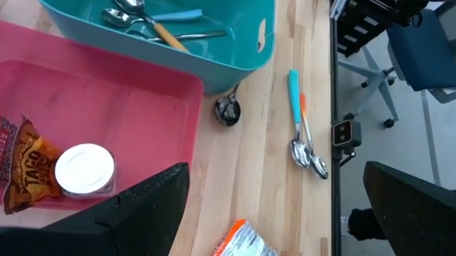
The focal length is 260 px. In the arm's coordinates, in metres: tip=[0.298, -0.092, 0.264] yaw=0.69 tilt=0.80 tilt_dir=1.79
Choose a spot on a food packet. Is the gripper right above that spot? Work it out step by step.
Food packet: at (246, 250)
Where the gripper would land: (177, 204)
Gap right in the image: about 0.088 m
Gap up in the image: about -0.058 m
Image right, in the arm's axes = (cos(yaw), sin(yaw)) = (cos(0.69), sin(0.69)) = (0.771, 0.637)
Image up, in the arm's axes = (-sin(yaw), cos(yaw)) = (-0.637, 0.771)
Move = gap right * image right + gap up * image up = 0.088 * (0.771, 0.637) + (-0.058) * (-0.637, 0.771) = (0.105, 0.011) m
New position = tip + move = (0.298, -0.092) + (0.105, 0.011) = (0.403, -0.081) m
Length of the move = sqrt(0.105^2 + 0.011^2) = 0.106 m
Lined up (within 0.02 m)? 0.106 >= 0.02, so no
